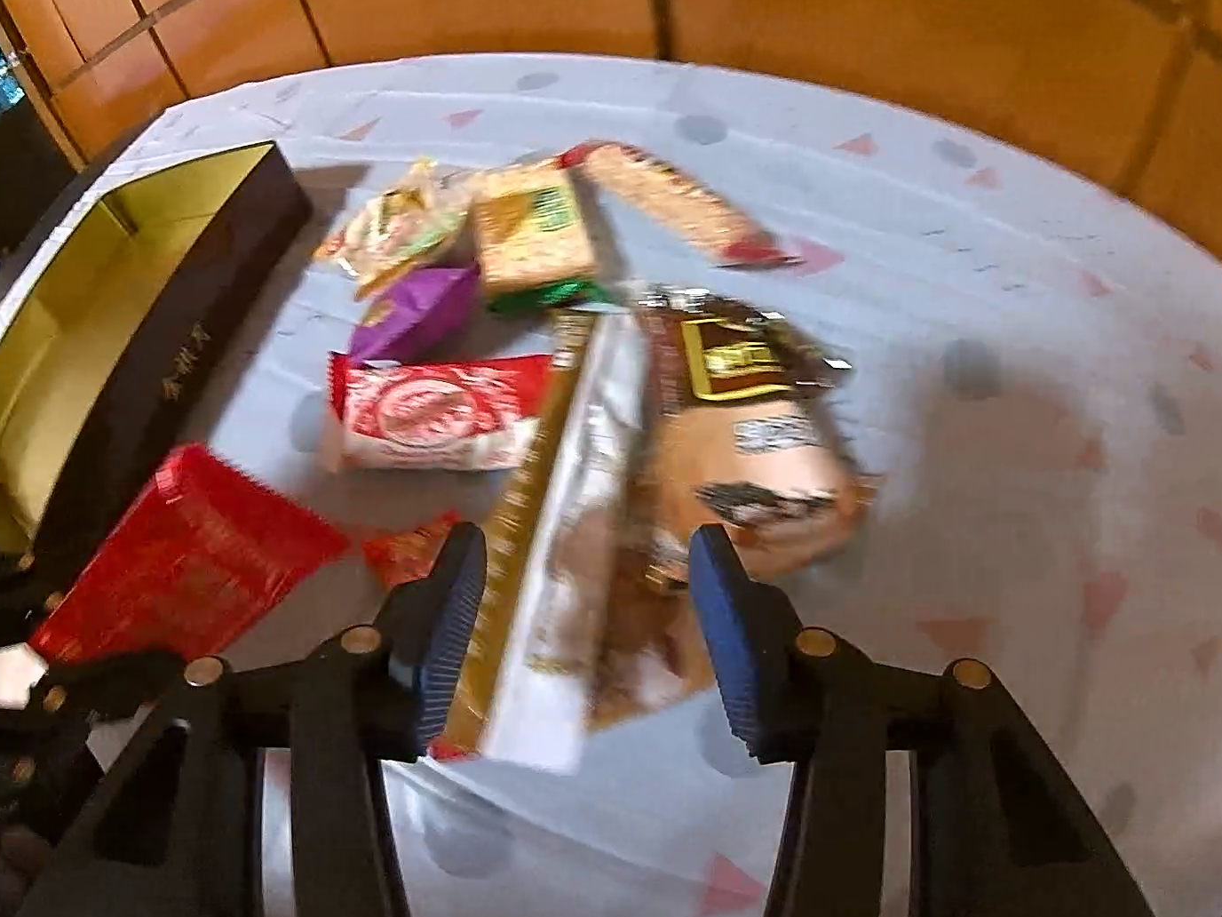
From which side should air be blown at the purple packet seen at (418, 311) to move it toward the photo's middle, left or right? left
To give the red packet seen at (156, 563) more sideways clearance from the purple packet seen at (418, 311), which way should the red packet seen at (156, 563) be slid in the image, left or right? left
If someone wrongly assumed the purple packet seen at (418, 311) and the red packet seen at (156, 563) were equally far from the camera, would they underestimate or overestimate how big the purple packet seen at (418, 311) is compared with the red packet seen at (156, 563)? underestimate
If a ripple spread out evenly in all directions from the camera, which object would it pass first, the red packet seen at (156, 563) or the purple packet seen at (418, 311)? the red packet
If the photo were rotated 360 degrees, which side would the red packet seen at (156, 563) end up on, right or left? left
